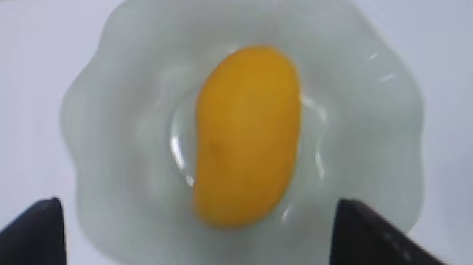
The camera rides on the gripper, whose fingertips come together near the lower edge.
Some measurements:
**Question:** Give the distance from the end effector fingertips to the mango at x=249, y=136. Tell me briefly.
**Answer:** Around 18.8 centimeters, I'd say.

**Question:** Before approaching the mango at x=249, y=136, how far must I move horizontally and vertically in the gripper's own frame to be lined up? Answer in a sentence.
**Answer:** Move the gripper 3.4 centimeters to the right and 5.5 centimeters down.

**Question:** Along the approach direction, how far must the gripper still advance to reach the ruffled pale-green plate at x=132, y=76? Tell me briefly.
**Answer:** 21.2 centimeters from the fingertips.

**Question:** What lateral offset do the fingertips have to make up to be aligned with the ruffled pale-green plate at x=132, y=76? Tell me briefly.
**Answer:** Around 3.7 centimeters to the left.

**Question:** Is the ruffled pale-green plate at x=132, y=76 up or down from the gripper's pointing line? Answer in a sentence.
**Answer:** It's down.

